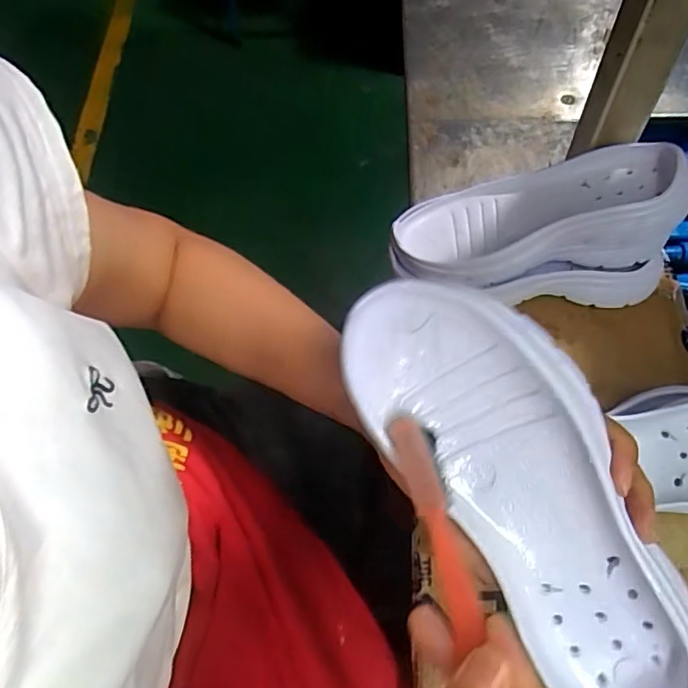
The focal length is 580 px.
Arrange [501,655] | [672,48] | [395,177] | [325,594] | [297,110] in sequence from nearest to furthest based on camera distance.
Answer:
[501,655] < [672,48] < [325,594] < [395,177] < [297,110]

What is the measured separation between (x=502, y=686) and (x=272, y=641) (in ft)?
0.836

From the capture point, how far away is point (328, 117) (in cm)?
179.0

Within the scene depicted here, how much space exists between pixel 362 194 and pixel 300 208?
0.281 m

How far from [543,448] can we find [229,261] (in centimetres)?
25.1

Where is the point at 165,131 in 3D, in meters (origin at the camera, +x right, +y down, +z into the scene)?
(-0.584, -0.719, 2.035)

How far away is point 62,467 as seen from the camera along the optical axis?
0.250 m

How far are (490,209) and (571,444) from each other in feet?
0.994

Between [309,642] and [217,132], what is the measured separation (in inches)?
72.36

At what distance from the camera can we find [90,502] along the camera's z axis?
0.255 meters

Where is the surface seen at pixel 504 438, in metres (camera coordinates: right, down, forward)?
(0.073, 0.042, 0.254)

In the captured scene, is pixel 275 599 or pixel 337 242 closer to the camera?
pixel 275 599

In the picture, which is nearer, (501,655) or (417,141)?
(501,655)

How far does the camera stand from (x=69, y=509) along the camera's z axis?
9.90 inches

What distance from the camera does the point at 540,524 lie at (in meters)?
0.255

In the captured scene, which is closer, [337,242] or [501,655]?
[501,655]

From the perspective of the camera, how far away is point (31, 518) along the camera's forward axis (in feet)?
0.804

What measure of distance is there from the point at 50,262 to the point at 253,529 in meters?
0.237

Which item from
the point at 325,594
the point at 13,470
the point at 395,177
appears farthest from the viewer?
the point at 395,177

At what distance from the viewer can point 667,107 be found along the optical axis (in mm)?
574

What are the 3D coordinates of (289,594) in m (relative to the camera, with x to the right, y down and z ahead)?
(-0.035, 0.174, 0.424)

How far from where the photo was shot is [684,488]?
1.208 feet

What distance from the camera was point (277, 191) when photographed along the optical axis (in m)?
1.983
